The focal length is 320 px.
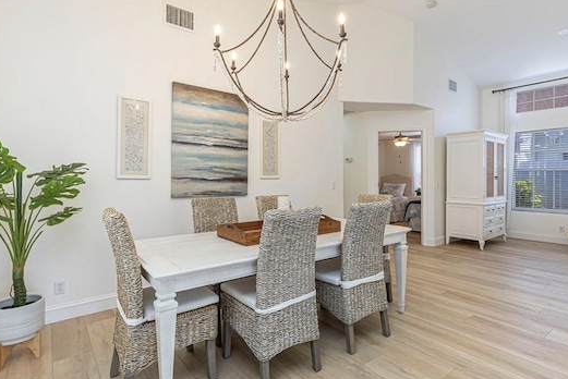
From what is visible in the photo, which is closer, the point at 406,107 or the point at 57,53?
the point at 57,53

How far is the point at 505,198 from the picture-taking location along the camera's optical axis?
5.87 metres

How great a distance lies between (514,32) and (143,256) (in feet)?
19.0

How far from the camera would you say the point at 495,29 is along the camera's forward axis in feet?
15.4

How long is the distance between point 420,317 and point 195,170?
251 centimetres

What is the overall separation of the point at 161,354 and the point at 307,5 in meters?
4.27

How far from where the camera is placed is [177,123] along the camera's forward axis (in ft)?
10.3

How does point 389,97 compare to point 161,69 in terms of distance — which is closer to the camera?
point 161,69

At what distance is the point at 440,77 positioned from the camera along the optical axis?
17.9ft

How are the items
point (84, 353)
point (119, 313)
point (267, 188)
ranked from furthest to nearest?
1. point (267, 188)
2. point (84, 353)
3. point (119, 313)

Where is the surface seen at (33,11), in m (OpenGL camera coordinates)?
(-1.99, 1.42, -2.46)

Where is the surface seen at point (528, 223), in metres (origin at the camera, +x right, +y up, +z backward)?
(4.64, -0.64, -6.08)

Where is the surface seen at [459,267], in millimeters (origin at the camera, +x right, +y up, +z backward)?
(2325, -1027, -4258)

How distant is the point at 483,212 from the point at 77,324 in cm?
563

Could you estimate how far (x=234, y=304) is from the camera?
6.56 ft

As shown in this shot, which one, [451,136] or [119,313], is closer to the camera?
[119,313]

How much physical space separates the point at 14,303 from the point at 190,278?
1.39 metres

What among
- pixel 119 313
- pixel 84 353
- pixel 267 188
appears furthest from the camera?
pixel 267 188

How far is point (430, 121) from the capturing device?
17.8ft

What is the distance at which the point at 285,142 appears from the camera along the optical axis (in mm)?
4023

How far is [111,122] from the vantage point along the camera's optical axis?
281cm

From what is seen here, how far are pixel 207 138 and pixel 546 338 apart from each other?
3.36m

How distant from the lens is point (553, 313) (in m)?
2.86
